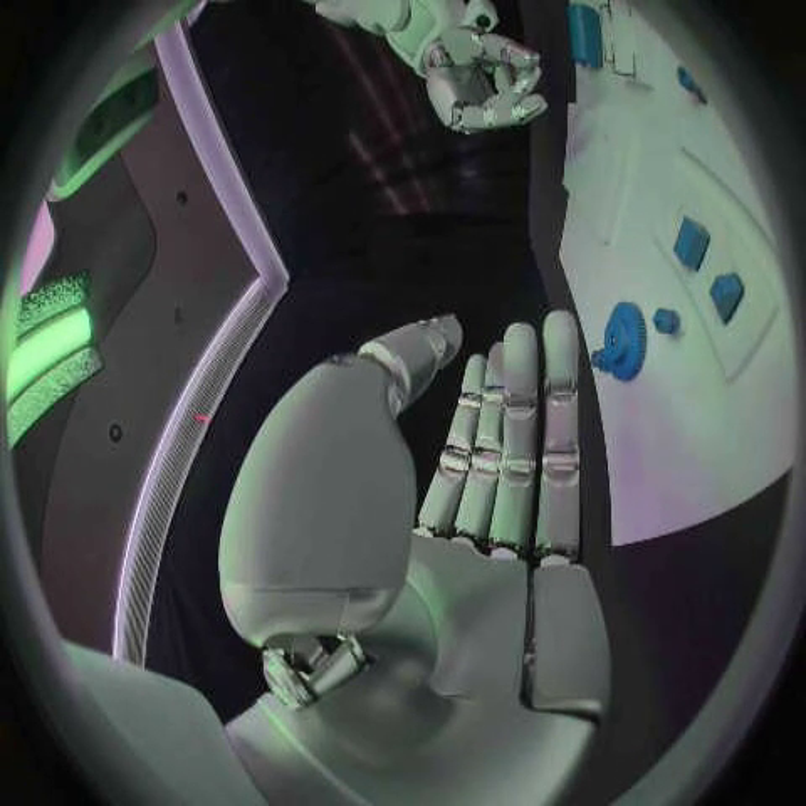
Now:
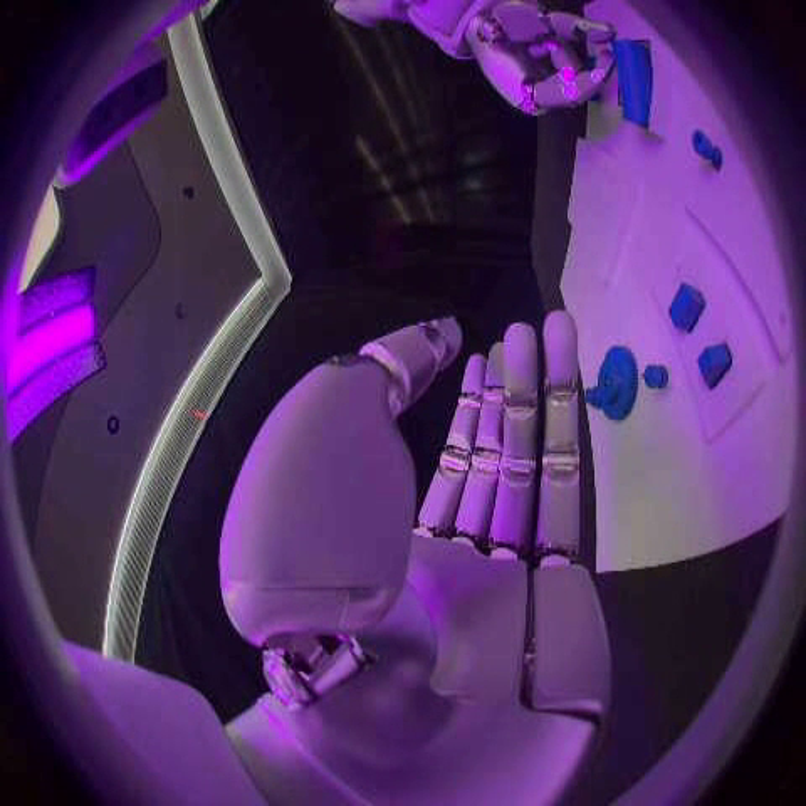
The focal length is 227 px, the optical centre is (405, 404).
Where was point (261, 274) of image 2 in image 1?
[258, 274]
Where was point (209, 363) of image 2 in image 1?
[209, 366]
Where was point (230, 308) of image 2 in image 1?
[229, 310]
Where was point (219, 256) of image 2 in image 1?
[215, 259]
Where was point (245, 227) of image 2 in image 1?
[241, 229]
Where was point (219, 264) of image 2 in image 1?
[216, 267]
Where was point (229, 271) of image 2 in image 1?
[226, 272]
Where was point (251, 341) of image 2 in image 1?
[250, 342]
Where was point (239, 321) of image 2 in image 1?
[238, 323]
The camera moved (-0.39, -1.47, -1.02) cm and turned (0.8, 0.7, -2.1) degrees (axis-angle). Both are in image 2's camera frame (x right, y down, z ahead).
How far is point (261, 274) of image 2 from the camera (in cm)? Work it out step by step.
Match in image 1: (258, 274)
Lens distortion: too large to triangulate
Depth ≈ 140.7 cm
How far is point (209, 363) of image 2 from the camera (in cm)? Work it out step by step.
Match in image 1: (209, 366)
Lens distortion: too large to triangulate
Depth ≈ 120.4 cm
